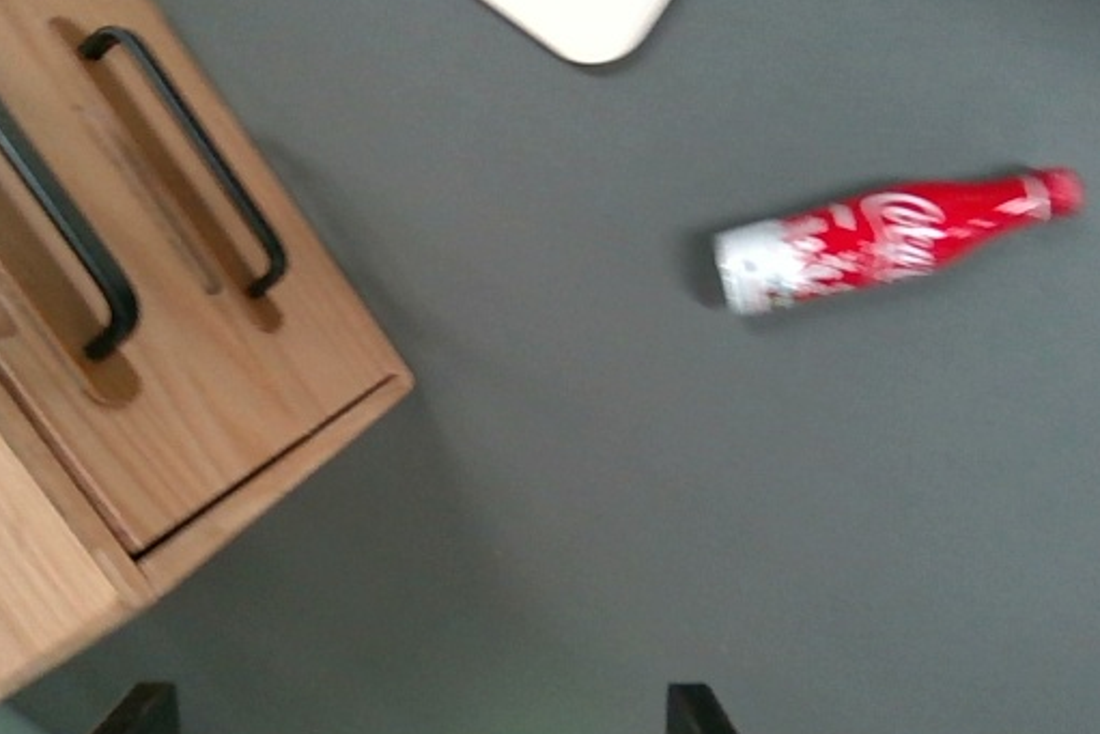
Jaw opening for the red bottle at (898,231)?
(A) 2.0 inches (B) 1.3 inches
Answer: (A)
Estimate the camera's range to the red bottle at (898,231).
(A) 27.3 inches (B) 18.2 inches
Answer: (B)
